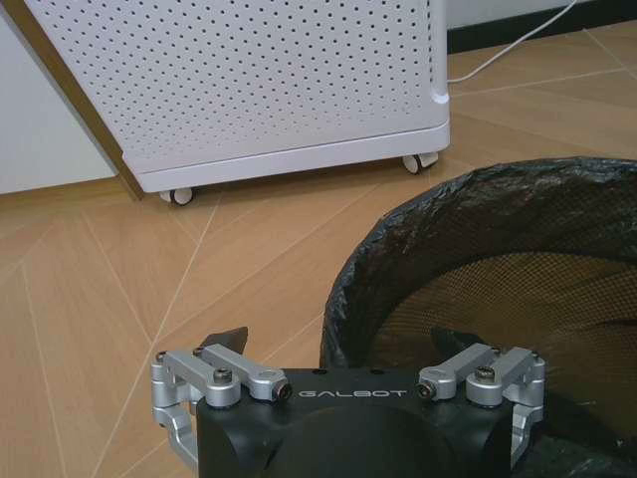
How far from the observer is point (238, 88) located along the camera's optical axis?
23.75 inches

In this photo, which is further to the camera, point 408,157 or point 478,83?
point 478,83

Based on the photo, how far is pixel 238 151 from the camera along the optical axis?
687mm

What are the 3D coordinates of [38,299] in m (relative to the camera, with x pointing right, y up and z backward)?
(-0.490, -0.095, -0.682)

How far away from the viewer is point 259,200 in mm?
736

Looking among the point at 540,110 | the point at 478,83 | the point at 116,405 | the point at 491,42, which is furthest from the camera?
the point at 491,42

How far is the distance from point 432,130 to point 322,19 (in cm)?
23.3

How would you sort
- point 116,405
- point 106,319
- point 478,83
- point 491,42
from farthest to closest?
1. point 491,42
2. point 478,83
3. point 106,319
4. point 116,405

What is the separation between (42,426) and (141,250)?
12.17 inches

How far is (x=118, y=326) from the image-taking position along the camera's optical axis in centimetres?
59.4

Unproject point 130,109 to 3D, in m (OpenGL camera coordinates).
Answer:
(-0.310, 0.224, -0.645)

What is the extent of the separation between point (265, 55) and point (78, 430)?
556 mm

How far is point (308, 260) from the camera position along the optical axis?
0.598 metres

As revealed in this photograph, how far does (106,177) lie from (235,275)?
0.420 metres

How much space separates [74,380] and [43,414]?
50mm

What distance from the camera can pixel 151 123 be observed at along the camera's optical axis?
0.662 metres

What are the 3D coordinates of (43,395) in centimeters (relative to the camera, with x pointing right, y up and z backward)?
(-37.6, -20.7, -53.3)

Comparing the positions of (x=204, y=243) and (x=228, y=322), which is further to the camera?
(x=204, y=243)

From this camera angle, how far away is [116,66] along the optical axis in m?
0.596

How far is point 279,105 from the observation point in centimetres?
61.6

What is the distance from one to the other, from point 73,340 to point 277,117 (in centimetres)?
46.7

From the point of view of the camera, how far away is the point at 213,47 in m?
0.563

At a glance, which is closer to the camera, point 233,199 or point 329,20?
point 329,20
